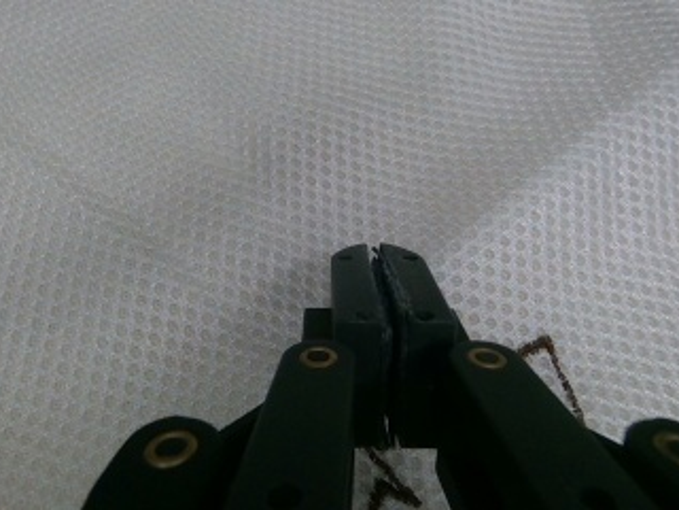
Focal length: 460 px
In camera coordinates, the surface at x=393, y=360 has a depth of 8.2 centimetres.
From the viewpoint of this photo, the surface at x=47, y=109 is 15.9 centimetres away.
Given the surface at x=213, y=177 and the surface at x=397, y=366, the farther one from the lens is the surface at x=213, y=177.
Along the camera's viewing axis, the surface at x=51, y=192 is 14.7 centimetres out.
